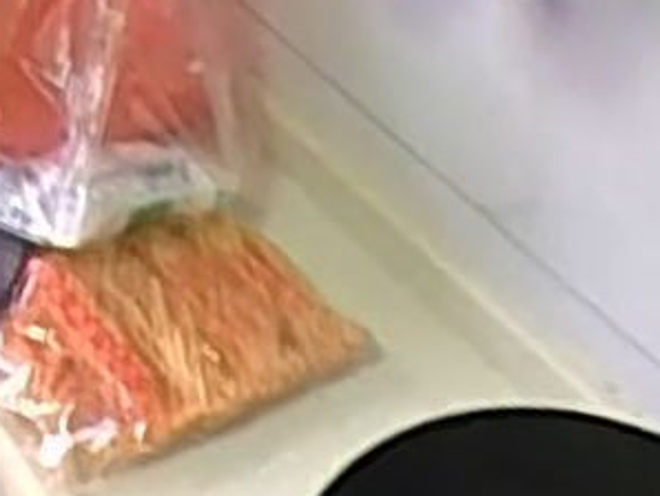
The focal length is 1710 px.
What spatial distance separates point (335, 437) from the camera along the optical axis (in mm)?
1134

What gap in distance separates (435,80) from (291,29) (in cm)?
15.4

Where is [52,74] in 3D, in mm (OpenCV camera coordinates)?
(-201, -126, 1230)

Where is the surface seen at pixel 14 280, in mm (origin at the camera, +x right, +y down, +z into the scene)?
(-224, 23, 1207)

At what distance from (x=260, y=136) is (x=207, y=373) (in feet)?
0.880

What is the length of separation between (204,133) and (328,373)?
0.211 meters

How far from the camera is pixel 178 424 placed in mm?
1115

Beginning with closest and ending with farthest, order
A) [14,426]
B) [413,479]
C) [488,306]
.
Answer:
[413,479], [14,426], [488,306]

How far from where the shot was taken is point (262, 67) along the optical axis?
1.362 metres

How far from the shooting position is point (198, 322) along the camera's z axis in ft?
3.899

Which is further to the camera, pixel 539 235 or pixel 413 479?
pixel 539 235

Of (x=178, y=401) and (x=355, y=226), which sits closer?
(x=178, y=401)

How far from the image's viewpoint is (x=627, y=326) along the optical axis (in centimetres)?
113.9

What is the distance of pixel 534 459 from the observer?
3.123 ft

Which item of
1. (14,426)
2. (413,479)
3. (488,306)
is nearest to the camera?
(413,479)

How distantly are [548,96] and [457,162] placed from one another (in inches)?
4.07

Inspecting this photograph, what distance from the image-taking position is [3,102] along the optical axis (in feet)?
4.093

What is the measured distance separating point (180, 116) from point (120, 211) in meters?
0.084

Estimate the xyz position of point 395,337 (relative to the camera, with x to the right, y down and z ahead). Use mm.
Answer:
(48, 66, 1274)

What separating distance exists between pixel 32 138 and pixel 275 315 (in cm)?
22.4

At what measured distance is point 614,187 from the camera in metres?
1.121

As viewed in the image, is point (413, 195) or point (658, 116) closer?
point (658, 116)

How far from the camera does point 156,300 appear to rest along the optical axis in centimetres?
119.8
